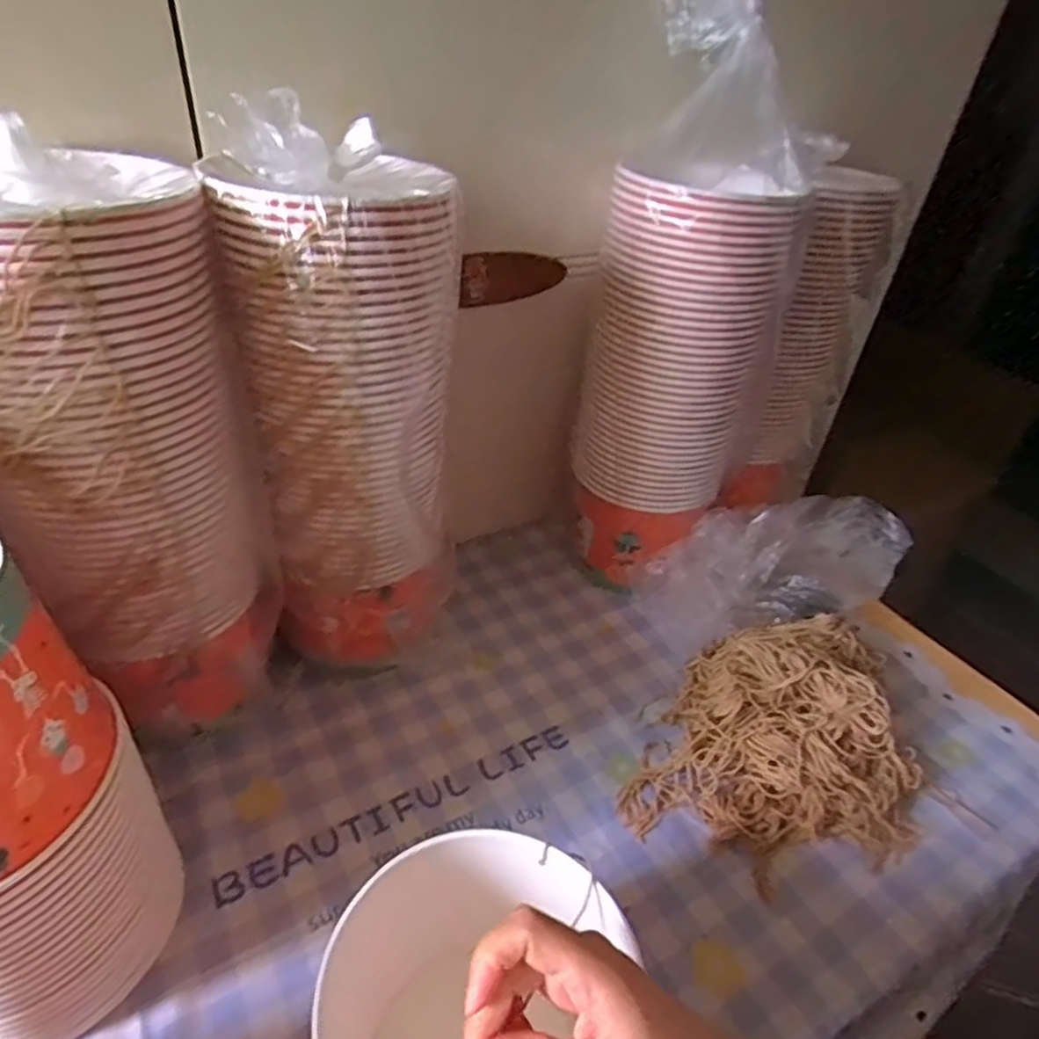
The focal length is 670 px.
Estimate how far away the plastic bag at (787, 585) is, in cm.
74.6
